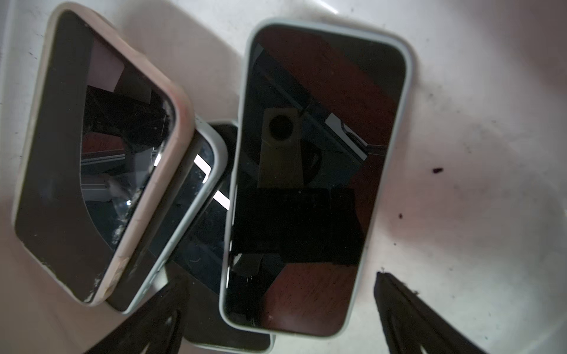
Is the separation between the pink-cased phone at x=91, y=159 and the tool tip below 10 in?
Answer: Yes
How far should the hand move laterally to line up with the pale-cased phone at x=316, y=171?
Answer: 17 mm to the right
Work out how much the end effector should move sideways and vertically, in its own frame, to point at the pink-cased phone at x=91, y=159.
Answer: 100 mm to the left, 48 mm up
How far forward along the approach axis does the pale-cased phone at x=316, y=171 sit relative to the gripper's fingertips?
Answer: 28 mm
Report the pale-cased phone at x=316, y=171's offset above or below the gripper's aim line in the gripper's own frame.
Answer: 44 mm up
